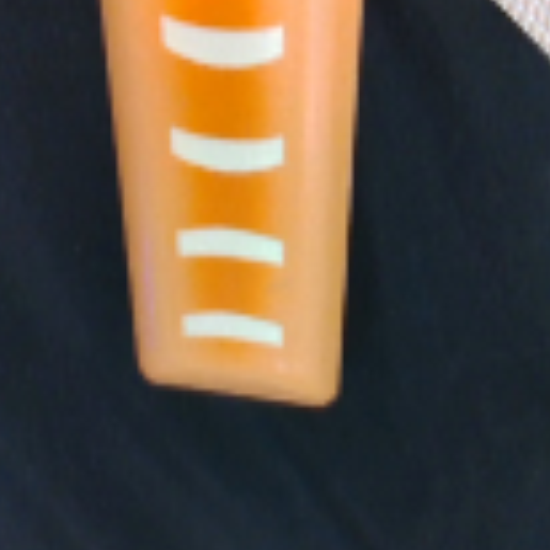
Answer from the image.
Who's closer to the camera, pixel column 173, row 258 or pixel column 413, row 445? Format: JSON
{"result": "pixel column 173, row 258"}

Out of pixel column 515, row 429 and pixel column 397, row 168, which one is the farther away? Format: JSON
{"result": "pixel column 515, row 429"}

Estimate how far from the lens pixel column 419, row 200 is. [cm] Format: JSON
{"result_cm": 13.4}

Pixel column 413, row 221 closer than 30 centimetres to the lens? Format: JSON
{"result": true}

distance from camera to pixel column 509, row 168 (cm)? Format: JSON
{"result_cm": 13.1}

